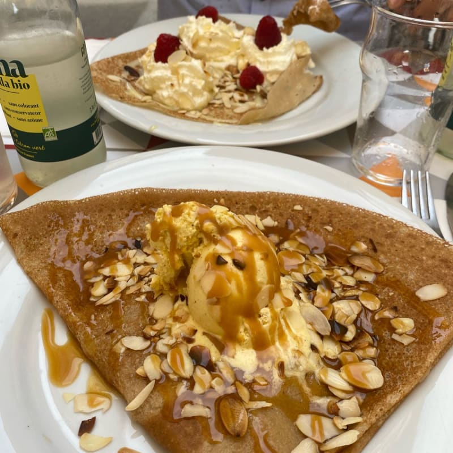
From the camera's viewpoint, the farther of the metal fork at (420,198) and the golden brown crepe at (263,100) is the golden brown crepe.
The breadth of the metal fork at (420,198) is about 21 mm.
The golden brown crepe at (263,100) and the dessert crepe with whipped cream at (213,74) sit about 52 mm from each other.
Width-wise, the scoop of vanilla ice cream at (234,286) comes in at 48 mm.
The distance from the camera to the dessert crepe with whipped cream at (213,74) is 587 mm.
